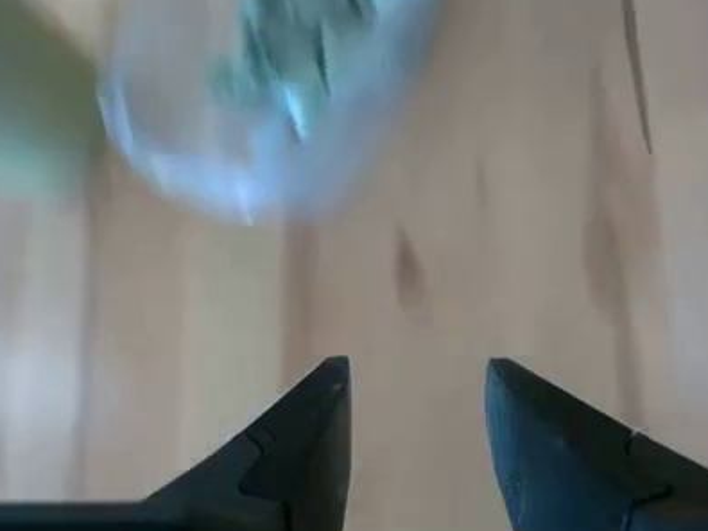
Query: Depth to the bin @ (266, 78), please.
Result: The bin @ (266, 78) has a depth from the camera of 0.217 metres.
Query: How far is pixel (429, 183) from me, looking through this camera?
Result: Seen from the camera, pixel (429, 183) lies at a depth of 0.210 metres.
Query: Pixel (115, 476) is how far from the camera?
Result: Measured from the camera, pixel (115, 476) is 0.228 metres away.
Query: Along the viewing direction, how far away is pixel (285, 431)?
Result: Seen from the camera, pixel (285, 431) lies at a depth of 0.074 metres.
